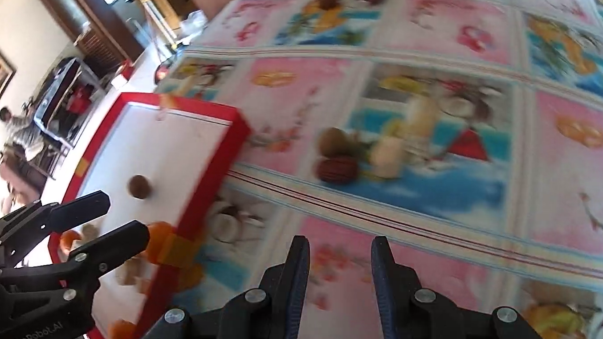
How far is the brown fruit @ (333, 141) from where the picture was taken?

Approx. 7 inches.

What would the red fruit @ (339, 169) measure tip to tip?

Approx. 1 inch.

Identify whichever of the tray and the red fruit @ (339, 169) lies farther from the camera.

The tray.

